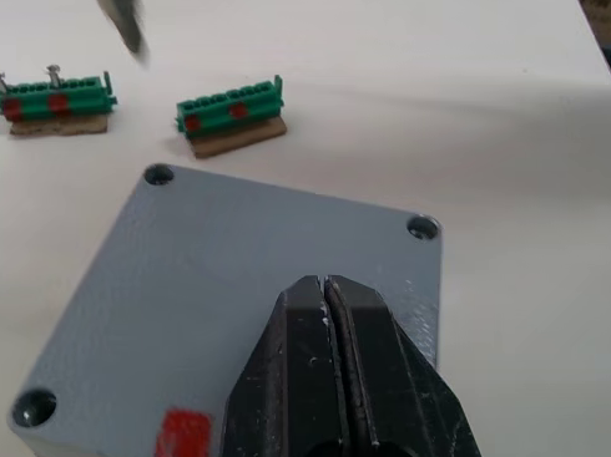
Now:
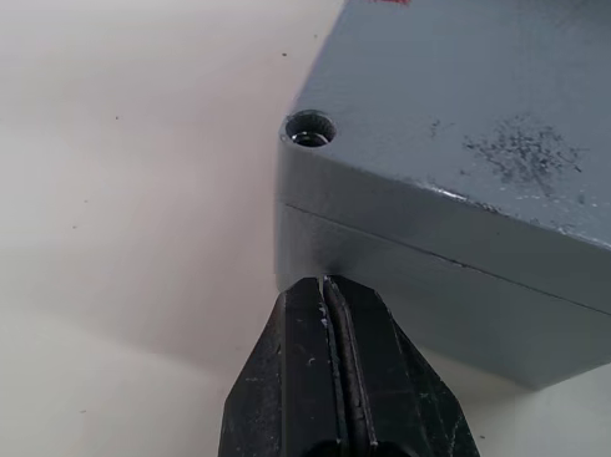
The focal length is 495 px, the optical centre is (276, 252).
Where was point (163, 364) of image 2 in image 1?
out of view
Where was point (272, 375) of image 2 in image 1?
on the gripper
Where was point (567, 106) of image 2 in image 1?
hidden
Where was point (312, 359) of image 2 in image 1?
on the gripper
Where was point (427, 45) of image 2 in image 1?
[188, 305]
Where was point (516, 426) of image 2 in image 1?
out of view
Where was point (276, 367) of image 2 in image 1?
on the gripper
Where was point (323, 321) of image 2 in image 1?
on the gripper
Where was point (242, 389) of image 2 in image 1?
on the gripper
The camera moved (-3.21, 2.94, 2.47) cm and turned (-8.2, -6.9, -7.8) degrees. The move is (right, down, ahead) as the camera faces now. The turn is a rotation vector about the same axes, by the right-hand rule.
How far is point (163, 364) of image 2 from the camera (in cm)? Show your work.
In image 1: out of view, so can't triangulate
Estimated depth ≈ 11.7 cm
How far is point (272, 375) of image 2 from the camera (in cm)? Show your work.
In image 1: it moves with the camera, so can't triangulate
Estimated depth ≈ 6.7 cm
